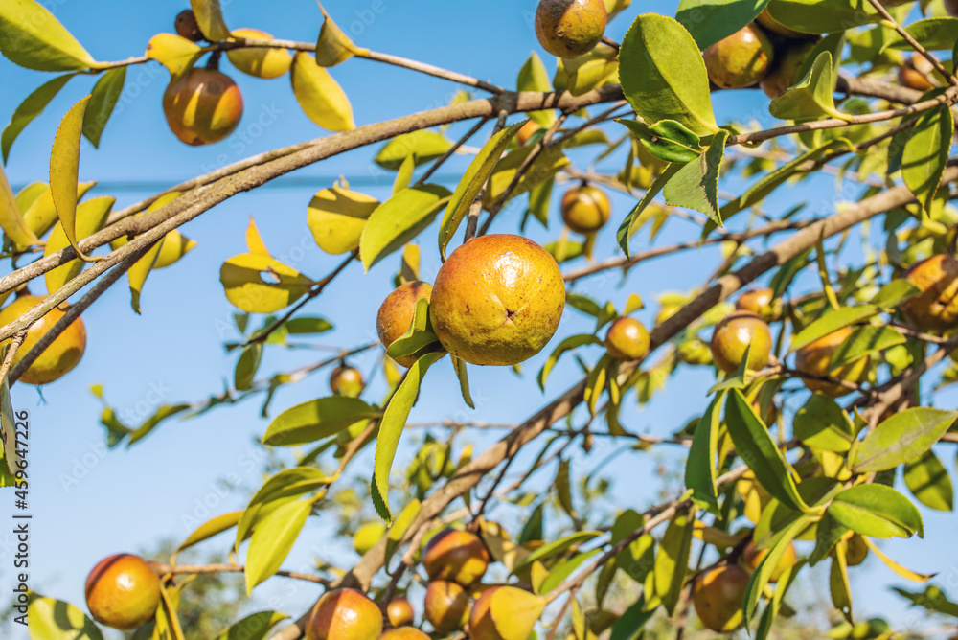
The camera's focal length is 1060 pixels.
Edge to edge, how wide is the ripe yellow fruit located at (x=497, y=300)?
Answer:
About 4.0 cm.
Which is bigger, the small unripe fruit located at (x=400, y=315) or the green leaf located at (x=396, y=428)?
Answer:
I'd go with the green leaf.
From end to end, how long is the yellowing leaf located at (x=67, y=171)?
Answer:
Somewhere around 5.1 cm.
